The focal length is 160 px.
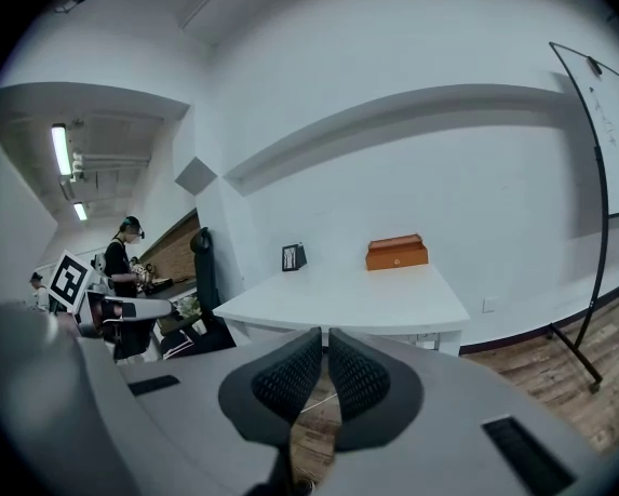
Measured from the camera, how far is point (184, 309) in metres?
1.302

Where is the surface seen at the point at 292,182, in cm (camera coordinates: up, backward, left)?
(50.6, -120.4, 13.7)

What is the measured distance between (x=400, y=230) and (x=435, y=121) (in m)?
0.759

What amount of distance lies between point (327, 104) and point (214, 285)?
5.157ft

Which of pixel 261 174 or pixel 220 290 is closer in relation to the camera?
pixel 261 174

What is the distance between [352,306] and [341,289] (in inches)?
6.02

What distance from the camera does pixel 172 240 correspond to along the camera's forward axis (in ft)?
8.318

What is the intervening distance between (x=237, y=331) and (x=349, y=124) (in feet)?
4.639

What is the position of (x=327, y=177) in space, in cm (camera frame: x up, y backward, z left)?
(49.0, -107.9, -12.4)

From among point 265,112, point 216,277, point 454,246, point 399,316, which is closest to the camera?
point 399,316

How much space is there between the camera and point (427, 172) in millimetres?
797

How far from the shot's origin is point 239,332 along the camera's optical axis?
75.3cm

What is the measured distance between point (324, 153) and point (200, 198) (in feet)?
4.081

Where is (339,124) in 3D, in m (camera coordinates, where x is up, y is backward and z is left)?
(0.815, -0.914, -0.189)

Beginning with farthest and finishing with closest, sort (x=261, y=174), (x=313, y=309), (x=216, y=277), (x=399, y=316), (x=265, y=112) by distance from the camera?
(x=216, y=277) → (x=261, y=174) → (x=265, y=112) → (x=313, y=309) → (x=399, y=316)

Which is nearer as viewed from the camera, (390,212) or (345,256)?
(390,212)

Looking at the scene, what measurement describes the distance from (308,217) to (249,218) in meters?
0.613

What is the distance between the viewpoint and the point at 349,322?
43.4 centimetres

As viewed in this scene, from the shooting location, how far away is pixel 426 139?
2.474 ft

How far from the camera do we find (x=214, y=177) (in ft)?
4.165

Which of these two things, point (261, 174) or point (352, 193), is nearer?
point (352, 193)

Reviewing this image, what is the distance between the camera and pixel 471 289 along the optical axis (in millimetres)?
780

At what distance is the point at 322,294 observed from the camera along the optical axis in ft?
2.165
